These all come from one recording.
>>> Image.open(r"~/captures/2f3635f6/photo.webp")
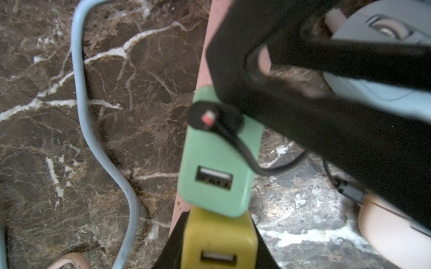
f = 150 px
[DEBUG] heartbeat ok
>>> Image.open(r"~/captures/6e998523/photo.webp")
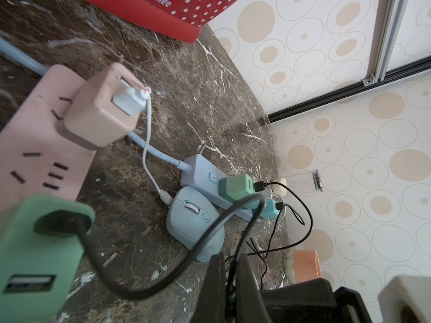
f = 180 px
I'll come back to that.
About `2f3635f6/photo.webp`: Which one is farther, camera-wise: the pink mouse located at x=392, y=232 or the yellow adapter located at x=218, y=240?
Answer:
the pink mouse
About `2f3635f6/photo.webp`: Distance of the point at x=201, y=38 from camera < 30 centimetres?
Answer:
yes
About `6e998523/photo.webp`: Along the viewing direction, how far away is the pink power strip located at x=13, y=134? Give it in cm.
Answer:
approximately 10.9 centimetres
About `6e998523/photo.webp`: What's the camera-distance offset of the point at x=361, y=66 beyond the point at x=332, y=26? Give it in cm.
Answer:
approximately 12.6 centimetres
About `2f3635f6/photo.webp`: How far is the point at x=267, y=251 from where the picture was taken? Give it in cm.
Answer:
approximately 6.1 centimetres
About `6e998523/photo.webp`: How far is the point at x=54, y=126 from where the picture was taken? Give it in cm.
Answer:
approximately 12.5 centimetres
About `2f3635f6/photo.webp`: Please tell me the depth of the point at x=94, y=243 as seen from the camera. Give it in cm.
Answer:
approximately 14.1 centimetres
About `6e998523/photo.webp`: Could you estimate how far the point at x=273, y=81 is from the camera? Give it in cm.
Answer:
approximately 68.6 centimetres
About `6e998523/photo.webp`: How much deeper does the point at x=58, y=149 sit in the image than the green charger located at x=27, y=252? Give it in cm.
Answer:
approximately 5.5 centimetres
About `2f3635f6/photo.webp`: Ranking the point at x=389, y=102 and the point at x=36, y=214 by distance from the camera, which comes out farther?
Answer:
the point at x=36, y=214
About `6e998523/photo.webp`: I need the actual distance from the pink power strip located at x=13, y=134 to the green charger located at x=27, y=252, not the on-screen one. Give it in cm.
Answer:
approximately 7.6 centimetres
